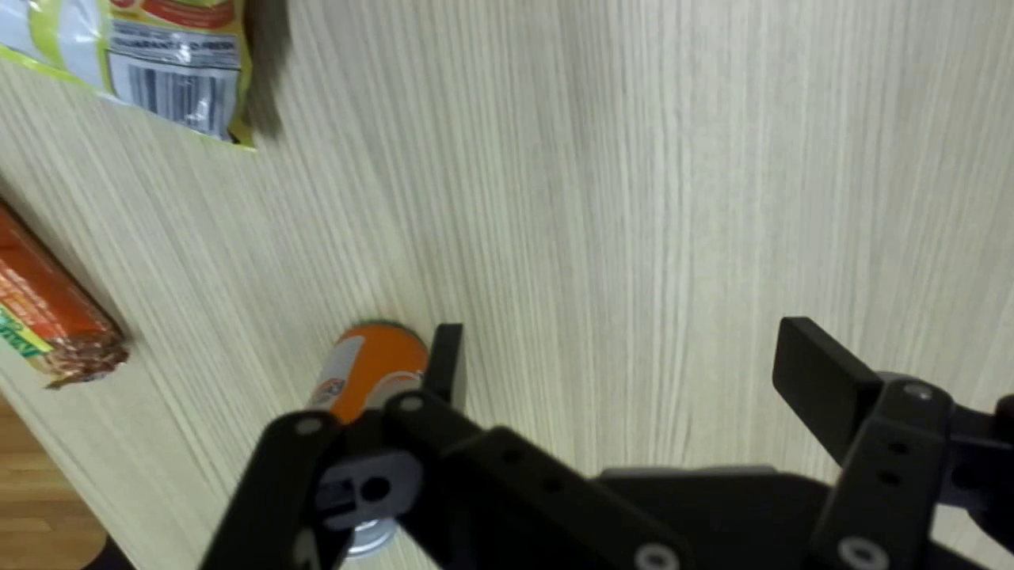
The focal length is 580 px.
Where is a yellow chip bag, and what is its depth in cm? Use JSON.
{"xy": [153, 52], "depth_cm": 20.8}
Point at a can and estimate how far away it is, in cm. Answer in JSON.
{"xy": [375, 365], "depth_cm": 28.3}
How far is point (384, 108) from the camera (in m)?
0.259
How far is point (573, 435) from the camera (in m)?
0.356
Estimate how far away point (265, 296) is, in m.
0.310
